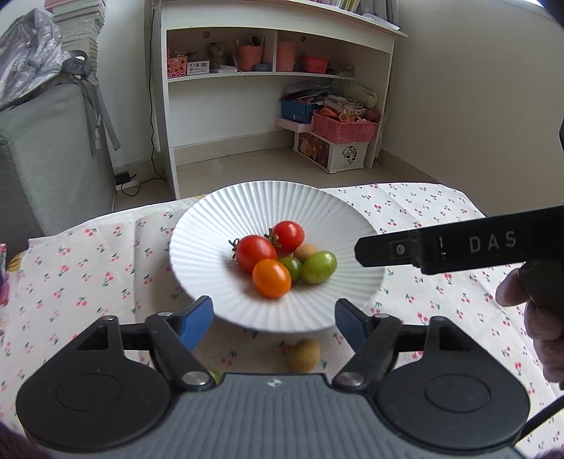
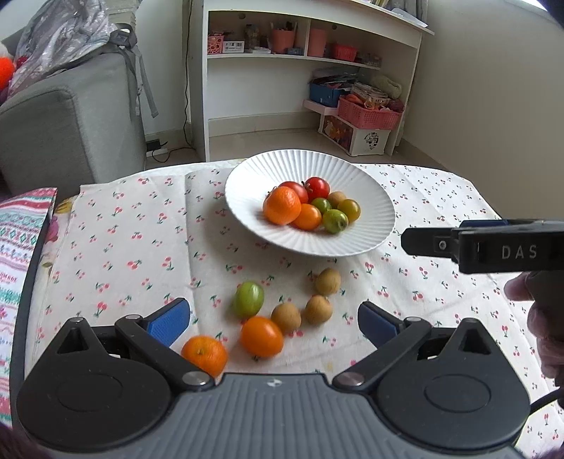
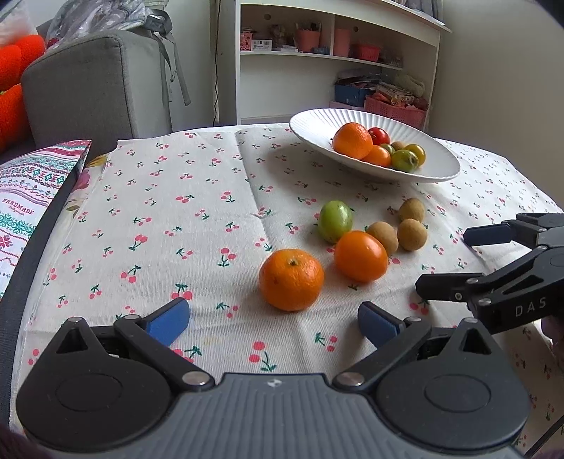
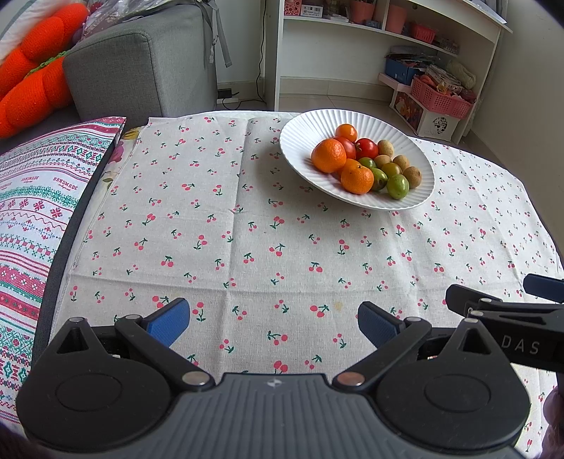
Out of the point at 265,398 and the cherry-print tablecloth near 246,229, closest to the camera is the point at 265,398.
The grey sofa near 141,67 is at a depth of 31.6 cm.
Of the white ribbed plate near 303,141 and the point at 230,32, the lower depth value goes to the white ribbed plate near 303,141.
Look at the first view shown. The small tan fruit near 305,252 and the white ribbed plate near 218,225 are 10.0 cm apart.
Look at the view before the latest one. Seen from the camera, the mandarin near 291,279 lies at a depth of 13.9 cm.
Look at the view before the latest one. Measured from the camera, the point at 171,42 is 54.9 cm away.
